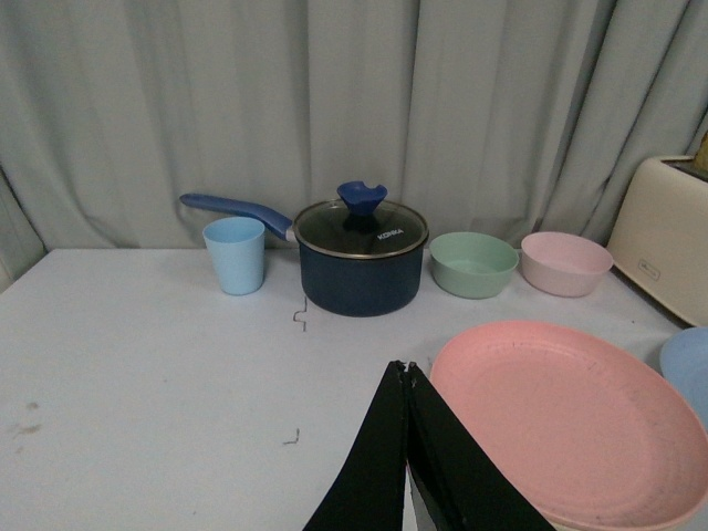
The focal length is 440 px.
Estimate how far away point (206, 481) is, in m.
0.354
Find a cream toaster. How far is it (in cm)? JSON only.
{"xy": [657, 246], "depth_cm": 56.6}
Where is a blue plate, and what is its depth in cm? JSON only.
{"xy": [684, 353], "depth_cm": 47.3}
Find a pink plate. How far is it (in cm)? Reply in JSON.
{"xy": [589, 431], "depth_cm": 38.6}
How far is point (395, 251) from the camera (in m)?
0.502
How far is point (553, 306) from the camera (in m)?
0.574
